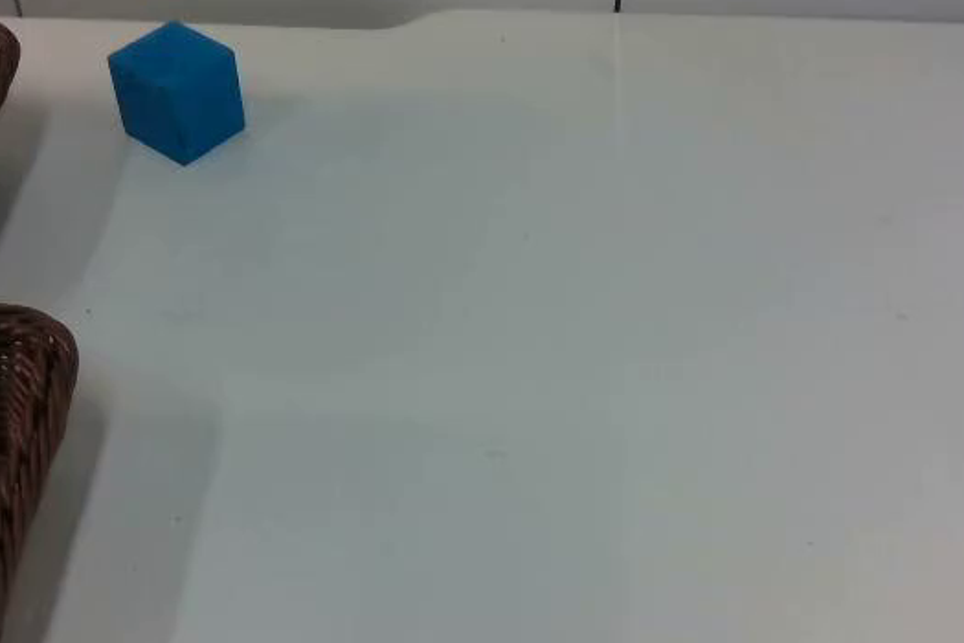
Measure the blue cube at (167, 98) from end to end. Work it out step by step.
Real size ~ 7.3 cm
Endpoints: (124, 122), (235, 62)
Size in the image = sqrt((235 - 124)**2 + (122 - 62)**2) = 126 px
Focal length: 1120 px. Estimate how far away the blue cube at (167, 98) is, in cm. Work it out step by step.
Depth = focal length * real size / size in the image = 1120 * 7.3 / 126 = 64.9 cm
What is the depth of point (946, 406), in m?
0.513
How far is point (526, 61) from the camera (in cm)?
69.5
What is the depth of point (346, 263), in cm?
57.6
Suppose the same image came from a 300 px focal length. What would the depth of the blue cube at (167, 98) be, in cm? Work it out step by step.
Depth = focal length * real size / size in the image = 300 * 7.3 / 126 = 17.4 cm
